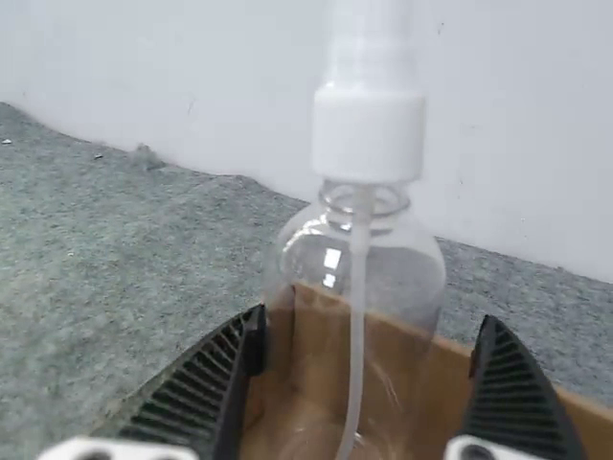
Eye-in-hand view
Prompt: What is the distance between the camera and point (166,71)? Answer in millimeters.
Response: About 346 mm.

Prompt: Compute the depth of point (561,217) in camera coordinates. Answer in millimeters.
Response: Maybe 250 mm.

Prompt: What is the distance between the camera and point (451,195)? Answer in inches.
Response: Estimated at 10.8 in.

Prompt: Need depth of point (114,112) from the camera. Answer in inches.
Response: I'd estimate 15.5 in.

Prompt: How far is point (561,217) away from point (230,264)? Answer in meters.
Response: Around 0.193 m.

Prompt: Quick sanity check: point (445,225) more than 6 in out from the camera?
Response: yes

